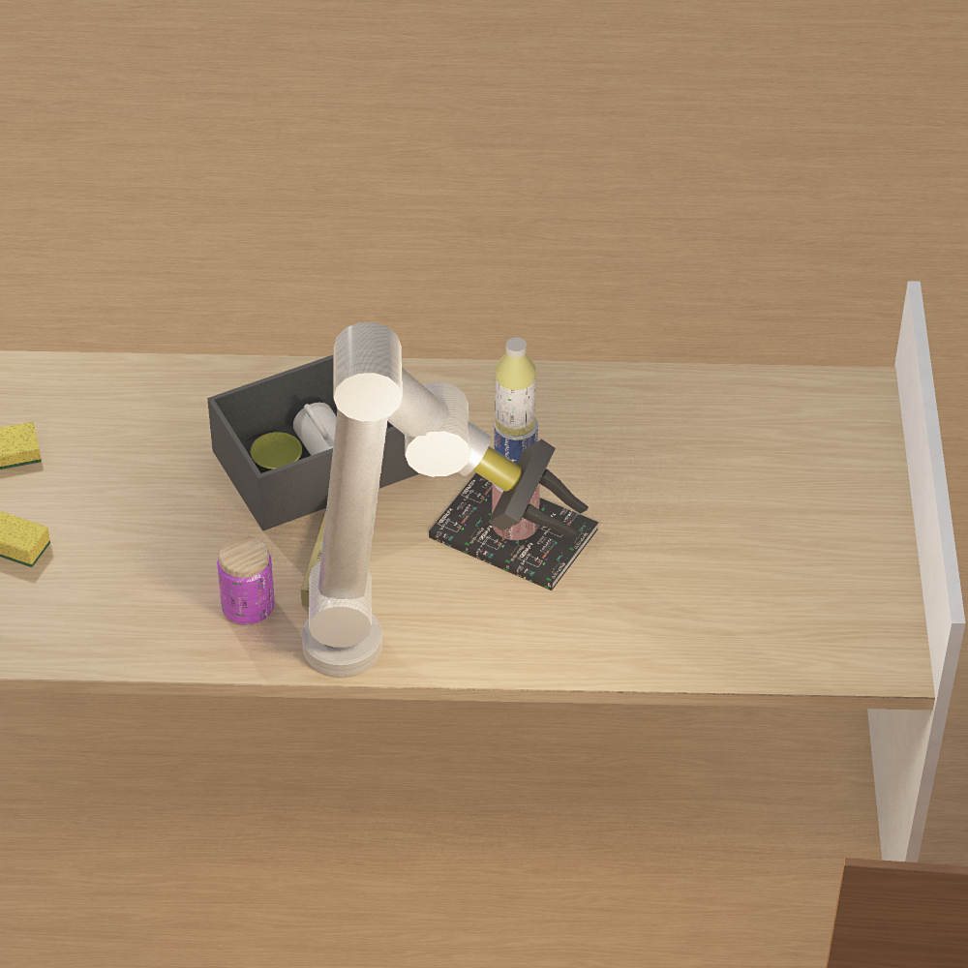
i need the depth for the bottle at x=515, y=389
Estimated at 403cm.
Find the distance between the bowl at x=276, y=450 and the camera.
Estimated at 441cm.
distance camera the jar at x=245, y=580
Approximately 408cm.
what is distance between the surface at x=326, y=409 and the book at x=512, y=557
I'd say 41cm.
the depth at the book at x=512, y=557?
Estimated at 424cm.
